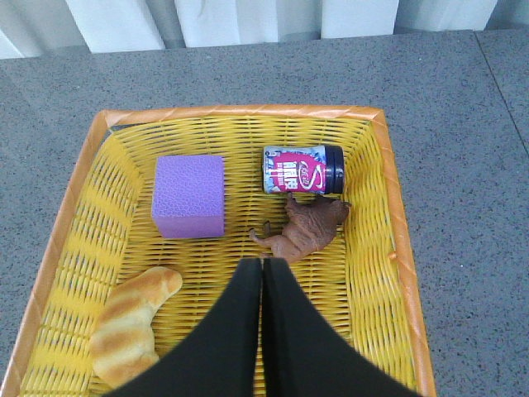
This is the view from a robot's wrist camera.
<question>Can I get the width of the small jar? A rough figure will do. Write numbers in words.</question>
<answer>Four centimetres.</answer>
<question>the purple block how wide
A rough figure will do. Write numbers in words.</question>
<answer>Six centimetres.</answer>
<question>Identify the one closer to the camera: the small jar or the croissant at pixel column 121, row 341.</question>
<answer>The croissant.</answer>
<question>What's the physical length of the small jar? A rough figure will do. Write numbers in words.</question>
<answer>Eight centimetres.</answer>
